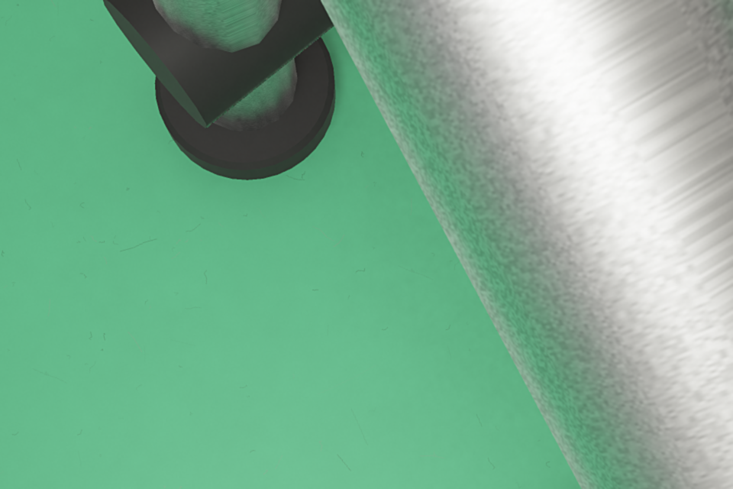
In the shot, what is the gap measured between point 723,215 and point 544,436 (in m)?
0.62

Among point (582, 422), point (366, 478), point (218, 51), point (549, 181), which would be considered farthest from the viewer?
point (366, 478)

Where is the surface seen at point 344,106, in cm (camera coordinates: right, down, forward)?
(-1.5, -9.5, 84.7)

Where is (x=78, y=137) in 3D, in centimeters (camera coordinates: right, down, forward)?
(-19.8, -7.4, 84.3)

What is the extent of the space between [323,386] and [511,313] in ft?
1.96

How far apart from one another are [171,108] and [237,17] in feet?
0.70

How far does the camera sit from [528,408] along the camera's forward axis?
2.650 ft

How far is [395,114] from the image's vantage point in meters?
0.21

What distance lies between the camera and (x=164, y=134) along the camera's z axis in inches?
33.19

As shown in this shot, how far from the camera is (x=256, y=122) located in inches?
31.15

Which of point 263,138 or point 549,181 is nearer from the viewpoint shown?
point 549,181

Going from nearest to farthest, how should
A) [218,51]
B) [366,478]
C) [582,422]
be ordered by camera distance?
[582,422] < [218,51] < [366,478]

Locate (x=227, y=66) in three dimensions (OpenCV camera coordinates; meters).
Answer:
(-0.075, -0.095, 0.659)

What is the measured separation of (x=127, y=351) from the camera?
2.672ft

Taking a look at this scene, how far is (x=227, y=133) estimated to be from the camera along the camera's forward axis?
80.7 centimetres

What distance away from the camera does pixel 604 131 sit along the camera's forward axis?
0.636ft

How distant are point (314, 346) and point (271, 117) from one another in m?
0.15

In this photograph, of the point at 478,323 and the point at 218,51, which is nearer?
the point at 218,51

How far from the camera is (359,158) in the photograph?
840mm

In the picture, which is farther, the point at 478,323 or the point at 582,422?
the point at 478,323

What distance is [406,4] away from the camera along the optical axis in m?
0.20

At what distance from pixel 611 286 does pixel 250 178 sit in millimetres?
640
